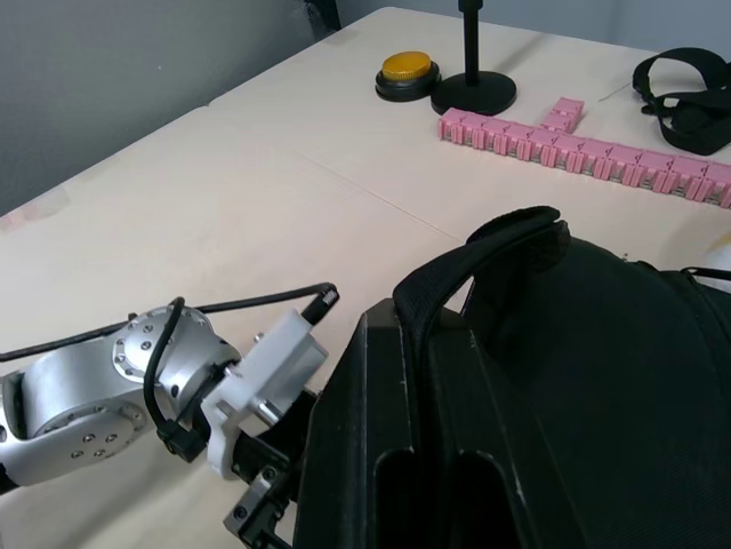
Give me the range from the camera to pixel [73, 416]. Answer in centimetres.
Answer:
23 cm from the camera.
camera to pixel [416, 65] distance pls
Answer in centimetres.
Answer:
Close to 55 cm.
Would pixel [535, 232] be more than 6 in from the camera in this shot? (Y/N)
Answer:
N
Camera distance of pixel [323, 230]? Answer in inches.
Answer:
Somewhere near 17 in.
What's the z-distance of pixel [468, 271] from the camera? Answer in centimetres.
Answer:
9 cm from the camera.
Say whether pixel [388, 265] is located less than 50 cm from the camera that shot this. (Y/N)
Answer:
Y
